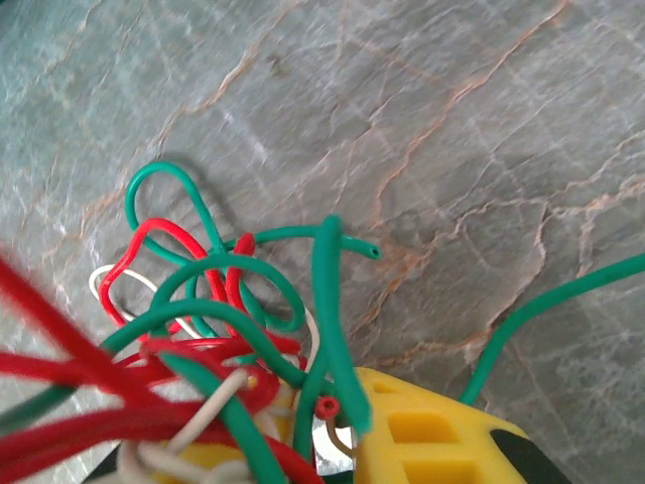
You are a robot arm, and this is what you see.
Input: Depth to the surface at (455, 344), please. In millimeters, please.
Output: about 96 mm
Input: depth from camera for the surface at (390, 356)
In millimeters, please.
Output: about 102 mm
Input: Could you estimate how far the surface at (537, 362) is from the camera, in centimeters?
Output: about 8.9 cm
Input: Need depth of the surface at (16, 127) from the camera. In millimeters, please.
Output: about 151 mm
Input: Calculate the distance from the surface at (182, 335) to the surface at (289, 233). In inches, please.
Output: about 2.0 in
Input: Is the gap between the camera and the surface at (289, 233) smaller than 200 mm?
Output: yes
